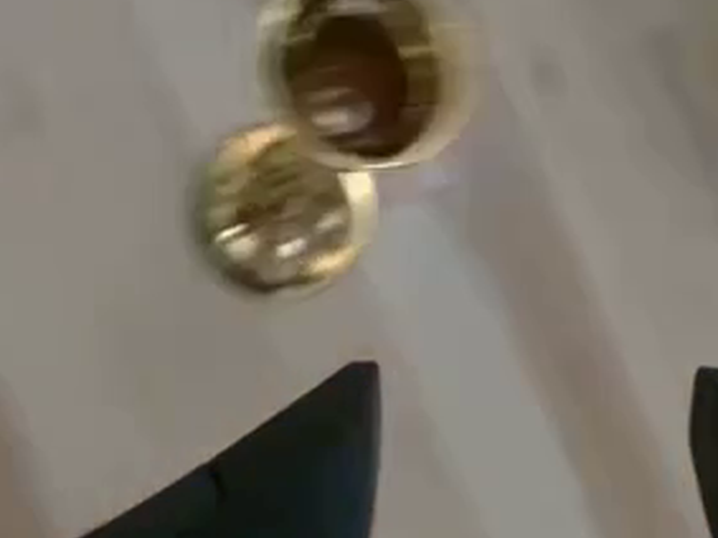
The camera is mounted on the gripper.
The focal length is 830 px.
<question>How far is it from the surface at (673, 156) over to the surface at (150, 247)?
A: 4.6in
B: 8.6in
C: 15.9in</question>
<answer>B</answer>
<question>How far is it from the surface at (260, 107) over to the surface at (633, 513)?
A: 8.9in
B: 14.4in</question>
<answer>A</answer>
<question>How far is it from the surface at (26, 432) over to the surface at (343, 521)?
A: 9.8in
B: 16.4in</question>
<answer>A</answer>
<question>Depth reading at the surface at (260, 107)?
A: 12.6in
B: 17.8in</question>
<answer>A</answer>
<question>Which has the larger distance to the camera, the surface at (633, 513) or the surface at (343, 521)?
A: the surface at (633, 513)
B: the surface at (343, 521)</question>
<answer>A</answer>
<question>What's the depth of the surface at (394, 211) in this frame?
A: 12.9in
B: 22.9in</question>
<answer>A</answer>
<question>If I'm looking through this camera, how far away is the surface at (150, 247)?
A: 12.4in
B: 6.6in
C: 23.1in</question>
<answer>A</answer>
